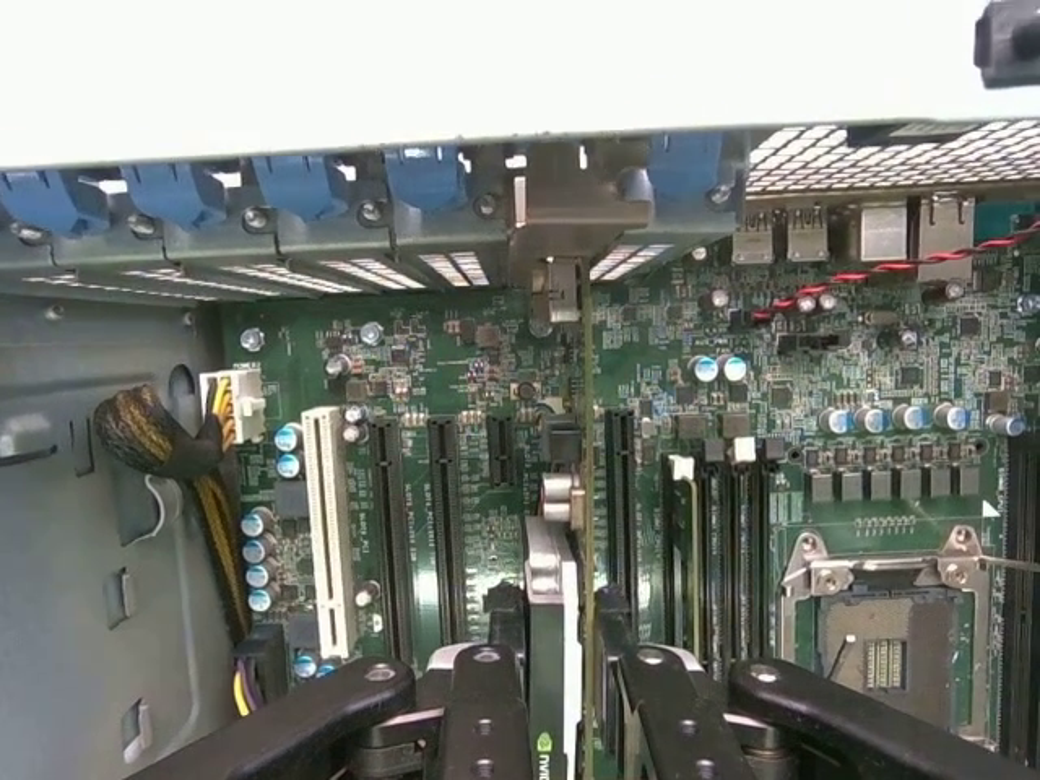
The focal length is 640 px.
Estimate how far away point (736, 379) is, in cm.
22.0
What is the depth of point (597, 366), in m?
0.22
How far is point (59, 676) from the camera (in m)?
0.15
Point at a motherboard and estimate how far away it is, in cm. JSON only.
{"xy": [797, 459], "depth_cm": 22.7}
